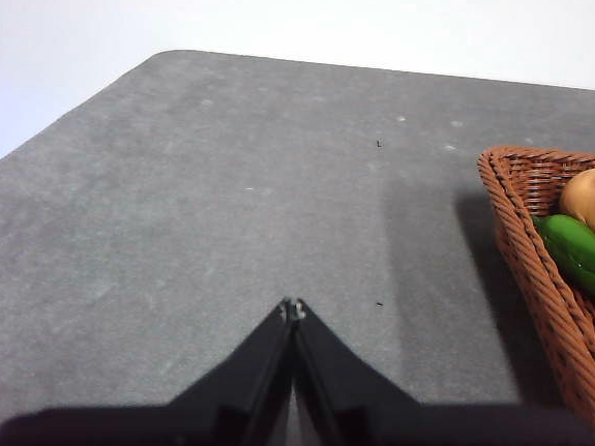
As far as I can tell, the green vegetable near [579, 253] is 0.296 m from the camera.
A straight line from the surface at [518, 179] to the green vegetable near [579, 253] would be 0.085 m long.
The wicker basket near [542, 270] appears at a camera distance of 0.239 m.
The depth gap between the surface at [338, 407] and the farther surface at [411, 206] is 0.322 m.
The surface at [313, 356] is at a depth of 0.096 m.
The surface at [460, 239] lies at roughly 0.363 m from the camera.
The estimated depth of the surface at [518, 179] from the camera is 0.363 m.
